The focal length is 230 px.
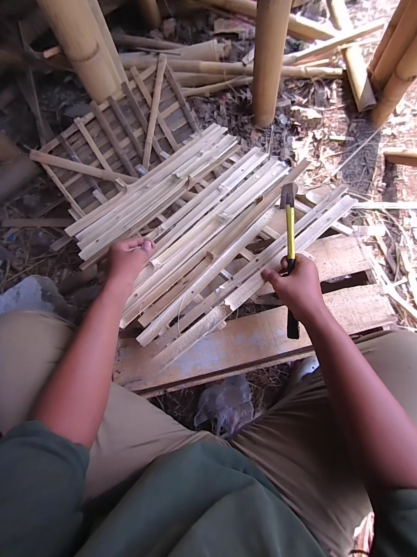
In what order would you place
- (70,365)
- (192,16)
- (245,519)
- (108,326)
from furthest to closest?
1. (192,16)
2. (108,326)
3. (70,365)
4. (245,519)

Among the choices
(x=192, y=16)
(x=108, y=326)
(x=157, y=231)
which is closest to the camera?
(x=108, y=326)

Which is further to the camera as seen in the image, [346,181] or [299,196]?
[346,181]

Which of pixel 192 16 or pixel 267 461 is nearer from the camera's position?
pixel 267 461

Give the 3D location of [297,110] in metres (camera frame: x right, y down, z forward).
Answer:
(0.372, -0.701, 0.981)

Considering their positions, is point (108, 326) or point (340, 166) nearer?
point (108, 326)

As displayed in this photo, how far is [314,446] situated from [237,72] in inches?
48.04

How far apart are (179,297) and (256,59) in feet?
2.908

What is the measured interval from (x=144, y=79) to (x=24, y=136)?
697 mm

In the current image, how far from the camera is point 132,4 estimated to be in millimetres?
1127

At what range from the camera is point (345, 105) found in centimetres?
99.5

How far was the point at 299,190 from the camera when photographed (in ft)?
1.768

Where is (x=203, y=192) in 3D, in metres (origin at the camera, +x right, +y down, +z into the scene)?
(-0.012, -0.210, 0.574)

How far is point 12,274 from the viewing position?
88.8cm

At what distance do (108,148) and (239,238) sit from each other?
23.20 inches

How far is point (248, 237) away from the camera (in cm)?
49.4

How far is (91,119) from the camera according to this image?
737 mm

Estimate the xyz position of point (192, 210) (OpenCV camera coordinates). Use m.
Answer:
(-0.038, -0.160, 0.553)

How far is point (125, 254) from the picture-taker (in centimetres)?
42.0

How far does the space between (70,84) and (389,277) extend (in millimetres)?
1590

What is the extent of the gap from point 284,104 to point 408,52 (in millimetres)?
408

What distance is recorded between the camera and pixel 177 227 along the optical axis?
1.758ft

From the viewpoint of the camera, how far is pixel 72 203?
0.815 meters
